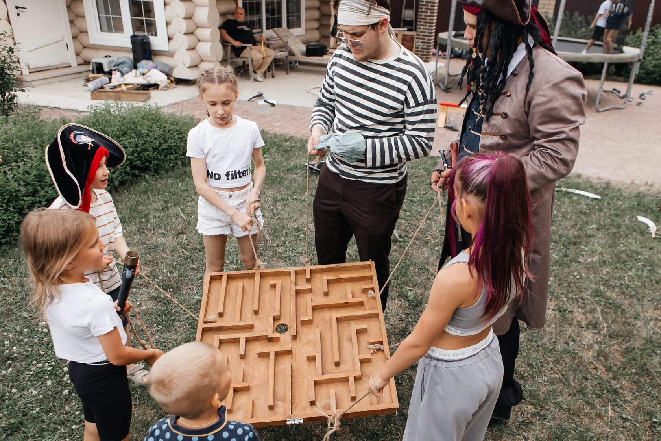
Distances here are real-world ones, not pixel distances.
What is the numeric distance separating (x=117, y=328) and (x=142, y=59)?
8638 millimetres

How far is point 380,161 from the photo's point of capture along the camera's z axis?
2326mm

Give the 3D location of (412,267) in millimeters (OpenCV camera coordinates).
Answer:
(709, 401, 3934)

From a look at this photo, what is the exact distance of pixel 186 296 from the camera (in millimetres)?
3480

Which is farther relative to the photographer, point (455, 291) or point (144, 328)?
point (144, 328)

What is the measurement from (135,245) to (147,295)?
0.76 metres

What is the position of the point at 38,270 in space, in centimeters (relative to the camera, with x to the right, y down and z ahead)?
(-108, 18, 169)

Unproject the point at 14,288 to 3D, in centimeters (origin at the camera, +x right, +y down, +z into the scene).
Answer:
(-241, 52, 349)

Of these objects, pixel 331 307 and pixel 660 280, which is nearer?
pixel 331 307

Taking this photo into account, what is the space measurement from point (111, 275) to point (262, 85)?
26.5 feet

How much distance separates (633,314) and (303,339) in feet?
8.86

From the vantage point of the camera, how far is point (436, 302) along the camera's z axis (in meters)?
1.48

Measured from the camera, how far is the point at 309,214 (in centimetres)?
464

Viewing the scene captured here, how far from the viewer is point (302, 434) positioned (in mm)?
2420

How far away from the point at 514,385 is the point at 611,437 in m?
0.58

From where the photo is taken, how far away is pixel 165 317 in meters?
3.25

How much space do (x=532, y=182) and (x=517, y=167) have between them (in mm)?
583

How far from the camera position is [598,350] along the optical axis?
10.1 ft

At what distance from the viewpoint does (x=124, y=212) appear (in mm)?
4551

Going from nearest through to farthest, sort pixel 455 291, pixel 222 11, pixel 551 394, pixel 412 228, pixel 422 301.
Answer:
pixel 455 291
pixel 551 394
pixel 422 301
pixel 412 228
pixel 222 11

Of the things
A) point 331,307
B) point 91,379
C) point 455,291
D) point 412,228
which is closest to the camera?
point 455,291

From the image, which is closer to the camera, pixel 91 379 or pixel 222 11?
pixel 91 379

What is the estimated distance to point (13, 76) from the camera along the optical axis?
6.07m
